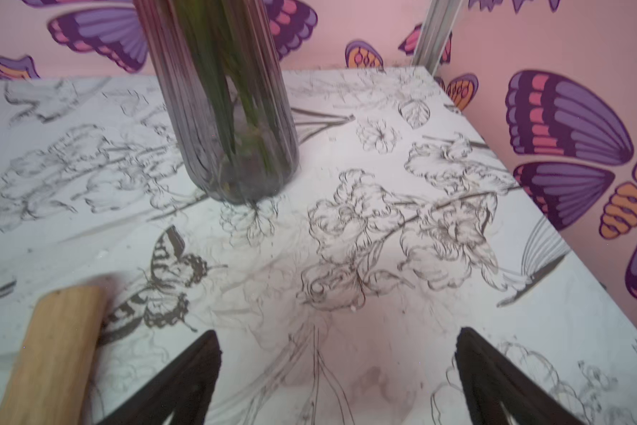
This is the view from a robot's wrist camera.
Operator: Figure out whether the wooden block @ (65, 321) lies left or right of the hand.
Robot: left
Operator: Along the approach vector, what's the offset from the TCP to the wooden block @ (65, 321) in centimetres?
Robot: 3.9 centimeters
